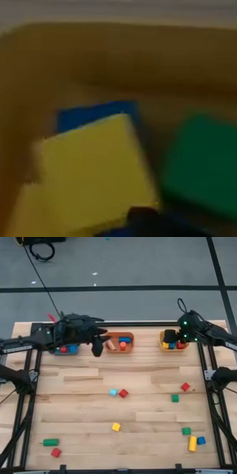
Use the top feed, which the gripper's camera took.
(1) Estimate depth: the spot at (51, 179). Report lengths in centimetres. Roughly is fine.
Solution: 16 centimetres, roughly.
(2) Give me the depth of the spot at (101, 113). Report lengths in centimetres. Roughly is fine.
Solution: About 19 centimetres from the camera.
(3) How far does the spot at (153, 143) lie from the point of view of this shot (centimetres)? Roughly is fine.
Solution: Approximately 21 centimetres.
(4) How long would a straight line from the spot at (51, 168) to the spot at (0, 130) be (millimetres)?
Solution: It comes to 42 millimetres.
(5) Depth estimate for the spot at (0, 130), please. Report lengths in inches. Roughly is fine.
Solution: 8 inches.
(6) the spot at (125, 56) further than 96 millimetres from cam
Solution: yes
